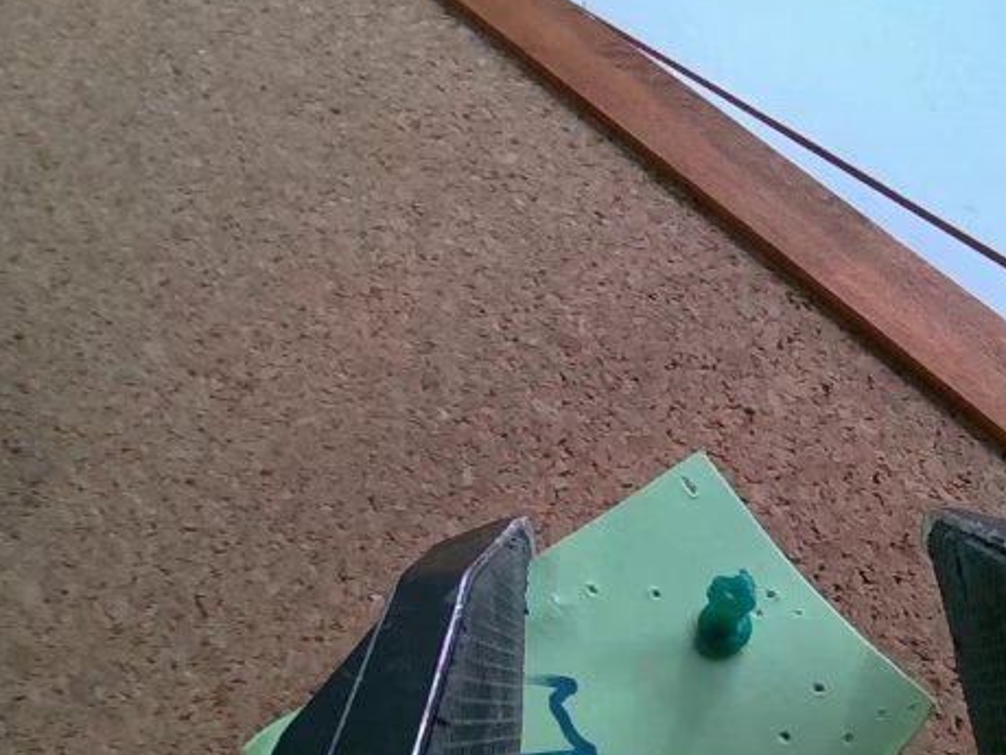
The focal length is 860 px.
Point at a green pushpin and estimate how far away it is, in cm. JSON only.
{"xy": [724, 622], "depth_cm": 11.7}
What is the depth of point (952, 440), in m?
0.14
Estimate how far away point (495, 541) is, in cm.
9.6
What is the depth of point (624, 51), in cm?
17.8
